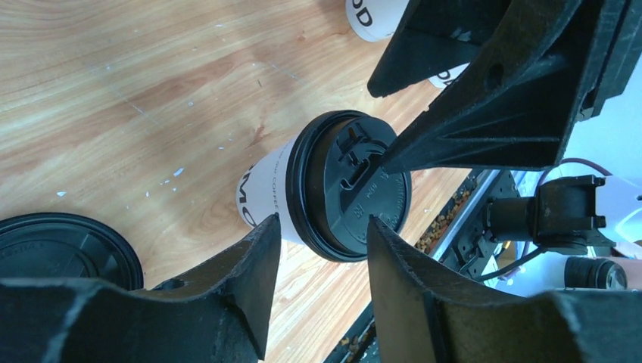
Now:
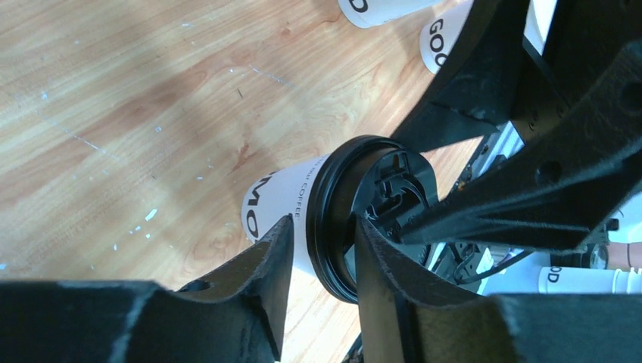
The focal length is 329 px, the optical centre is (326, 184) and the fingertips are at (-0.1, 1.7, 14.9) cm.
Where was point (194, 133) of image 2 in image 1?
[219, 110]
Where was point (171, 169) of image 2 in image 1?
[198, 137]
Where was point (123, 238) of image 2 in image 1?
[154, 188]
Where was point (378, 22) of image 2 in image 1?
[382, 35]
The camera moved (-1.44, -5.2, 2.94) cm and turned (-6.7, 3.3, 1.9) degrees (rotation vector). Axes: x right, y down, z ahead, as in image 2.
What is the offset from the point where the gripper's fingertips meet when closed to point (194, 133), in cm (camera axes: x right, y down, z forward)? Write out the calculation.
Same point in image 1: (219, 110)
Lens distortion: small
With the camera's turn undone = (219, 110) rotated by (6.7, -3.3, -1.9) degrees = (190, 70)
Shift in y = 70 - 133 = -63 px
Pixels from centre = 70 - 184 = -114 px
Depth = (focal length * move down - pixels from centre * move ahead) / shift = (329 * (-5.2) - (-114) * 2.94) / (-63) = (-1710.8 - (-335.16)) / (-63) = -1375.64 / (-63) = 21.8 cm
Right of the camera = (x - centre x) * depth / focal length = (194 - 326) * 21.8 / 329 = -8.7 cm
Down from the camera = (y - centre y) * depth / focal length = (133 - 184) * 21.8 / 329 = -3.4 cm
From the fingertips = (right, down, depth) - fingertips = (-8.7, -3.4, 21.8) - (-0.1, 1.7, 14.9) = (-8.6, -5.1, 6.9) cm
Would closing now pinch that exact spot? no
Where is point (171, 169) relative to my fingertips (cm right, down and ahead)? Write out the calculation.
Same point in image 1: (198, 137)
Lens distortion: small
With the camera's turn undone = (198, 137) rotated by (6.7, -3.3, -1.9) degrees = (170, 100)
Shift in y = 100 - 169 = -69 px
Pixels from centre = 100 - 184 = -84 px
Depth = (focal length * move down - pixels from centre * move ahead) / shift = (329 * (-5.2) - (-84) * 2.94) / (-69) = (-1710.8 - (-246.96)) / (-69) = -1463.84 / (-69) = 21.2 cm
Right of the camera = (x - centre x) * depth / focal length = (171 - 326) * 21.2 / 329 = -10.0 cm
Down from the camera = (y - centre y) * depth / focal length = (169 - 184) * 21.2 / 329 = -1.0 cm
From the fingertips = (right, down, depth) - fingertips = (-10.0, -1.0, 21.2) - (-0.1, 1.7, 14.9) = (-9.9, -2.7, 6.3) cm
Would closing now pinch that exact spot? no
